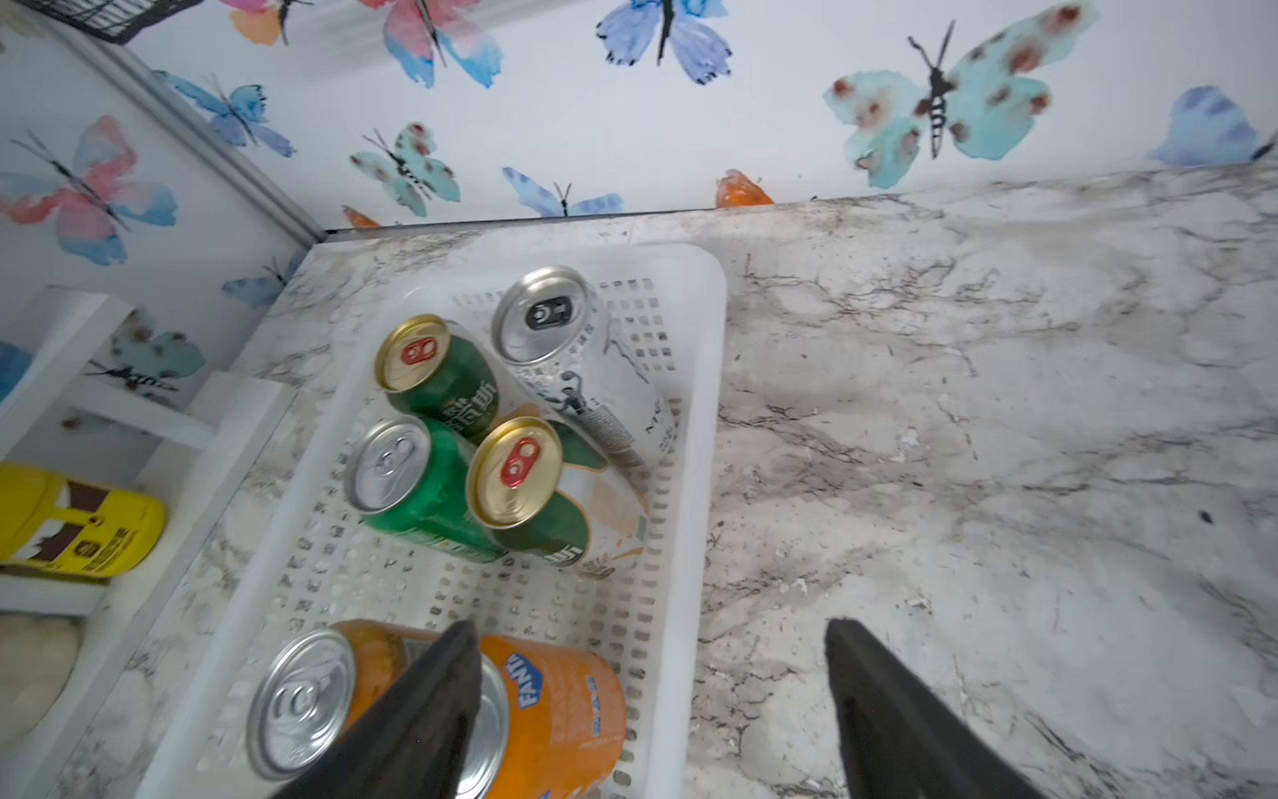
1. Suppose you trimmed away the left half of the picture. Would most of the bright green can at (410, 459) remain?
no
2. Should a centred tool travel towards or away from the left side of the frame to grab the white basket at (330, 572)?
towards
